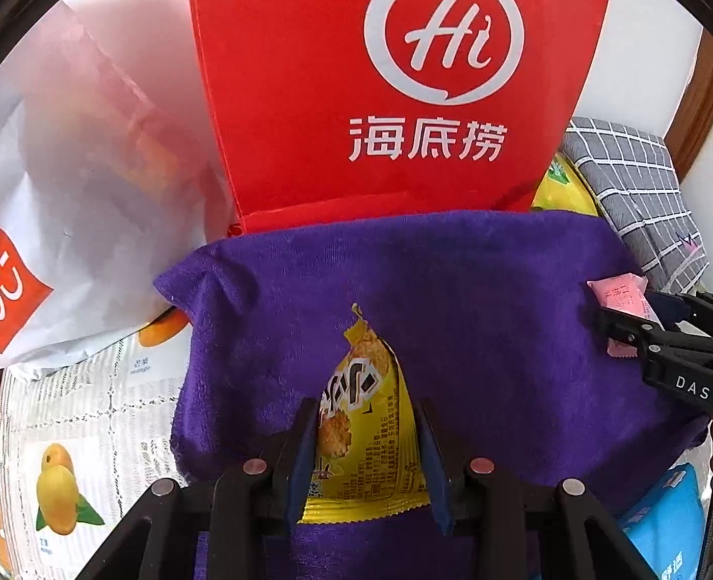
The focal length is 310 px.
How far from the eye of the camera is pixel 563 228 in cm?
21.8

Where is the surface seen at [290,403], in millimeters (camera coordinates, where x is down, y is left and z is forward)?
(57, 34, 150)

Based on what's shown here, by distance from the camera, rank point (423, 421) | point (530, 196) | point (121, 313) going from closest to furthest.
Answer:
point (423, 421)
point (121, 313)
point (530, 196)

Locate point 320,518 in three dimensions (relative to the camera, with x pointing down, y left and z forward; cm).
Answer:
(8.7, 1.5, 9.8)

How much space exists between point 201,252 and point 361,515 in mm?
155

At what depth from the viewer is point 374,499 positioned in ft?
0.321

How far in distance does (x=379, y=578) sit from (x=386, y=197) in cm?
20.4

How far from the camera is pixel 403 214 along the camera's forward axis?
7.76 inches

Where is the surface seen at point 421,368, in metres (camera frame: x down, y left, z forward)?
(0.042, -0.036, 0.166)

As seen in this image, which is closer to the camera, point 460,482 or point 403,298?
point 460,482

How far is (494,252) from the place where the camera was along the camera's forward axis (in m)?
0.213

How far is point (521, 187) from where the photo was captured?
201mm

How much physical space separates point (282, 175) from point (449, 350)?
0.135 meters

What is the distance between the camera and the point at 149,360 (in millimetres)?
163

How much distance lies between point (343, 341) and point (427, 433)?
0.308 feet

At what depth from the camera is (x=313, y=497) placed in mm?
99

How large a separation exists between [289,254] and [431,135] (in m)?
0.107

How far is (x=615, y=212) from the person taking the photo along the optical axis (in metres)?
0.211

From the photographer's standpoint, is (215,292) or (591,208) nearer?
(215,292)

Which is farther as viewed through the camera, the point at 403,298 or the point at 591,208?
the point at 591,208

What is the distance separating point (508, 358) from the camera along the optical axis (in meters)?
0.171

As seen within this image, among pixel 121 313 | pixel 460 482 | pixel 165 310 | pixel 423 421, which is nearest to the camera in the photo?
pixel 460 482

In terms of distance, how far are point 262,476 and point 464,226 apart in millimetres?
189
